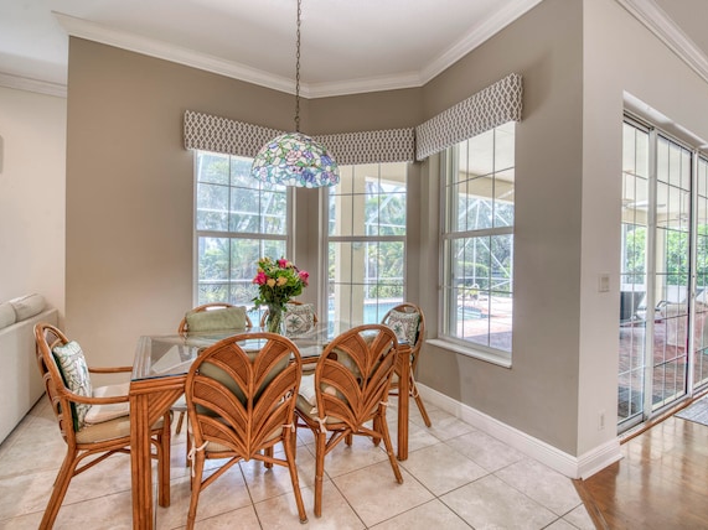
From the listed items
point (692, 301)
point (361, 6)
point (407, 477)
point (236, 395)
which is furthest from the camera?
point (692, 301)

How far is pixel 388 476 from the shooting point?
2.01m

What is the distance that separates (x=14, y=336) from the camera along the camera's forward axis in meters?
2.54

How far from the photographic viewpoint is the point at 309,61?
125 inches

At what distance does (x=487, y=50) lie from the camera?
8.41 ft

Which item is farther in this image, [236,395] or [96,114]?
[96,114]

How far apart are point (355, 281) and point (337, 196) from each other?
2.99 feet

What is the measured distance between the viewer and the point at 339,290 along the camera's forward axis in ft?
11.9

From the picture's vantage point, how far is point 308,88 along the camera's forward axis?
360 centimetres

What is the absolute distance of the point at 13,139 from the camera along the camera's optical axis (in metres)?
3.62

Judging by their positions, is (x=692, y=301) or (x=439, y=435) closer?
(x=439, y=435)

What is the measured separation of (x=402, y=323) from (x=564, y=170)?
1448 mm

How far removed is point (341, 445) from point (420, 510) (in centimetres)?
76

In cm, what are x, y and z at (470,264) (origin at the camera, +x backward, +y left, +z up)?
(-289, -99, 0)

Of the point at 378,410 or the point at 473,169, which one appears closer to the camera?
the point at 378,410

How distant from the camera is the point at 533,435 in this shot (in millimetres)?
2184

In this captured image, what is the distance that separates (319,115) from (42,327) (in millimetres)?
2907

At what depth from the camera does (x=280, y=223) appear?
3.63 meters

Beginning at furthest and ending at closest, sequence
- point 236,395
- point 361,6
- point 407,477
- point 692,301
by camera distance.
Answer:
point 692,301 > point 361,6 > point 407,477 > point 236,395

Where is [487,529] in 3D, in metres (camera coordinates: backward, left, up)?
(-1.59, -0.63, -1.23)

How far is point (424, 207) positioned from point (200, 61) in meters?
2.39

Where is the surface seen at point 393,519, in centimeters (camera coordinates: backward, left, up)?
(-166, -19, -123)

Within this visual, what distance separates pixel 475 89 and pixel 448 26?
51cm
